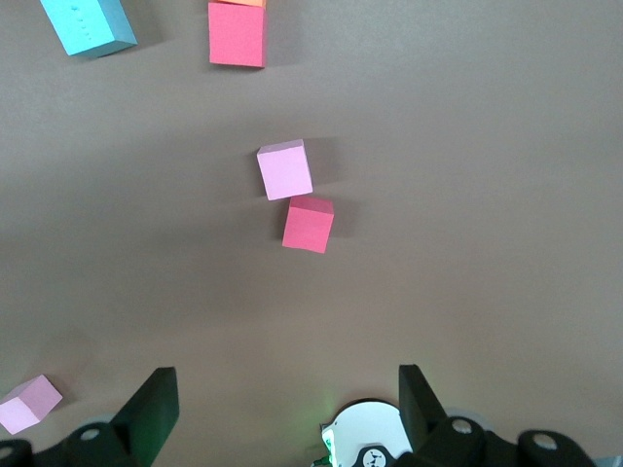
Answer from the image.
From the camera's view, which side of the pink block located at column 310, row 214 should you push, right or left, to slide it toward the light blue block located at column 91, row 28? right
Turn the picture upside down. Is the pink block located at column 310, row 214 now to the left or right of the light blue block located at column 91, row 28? left
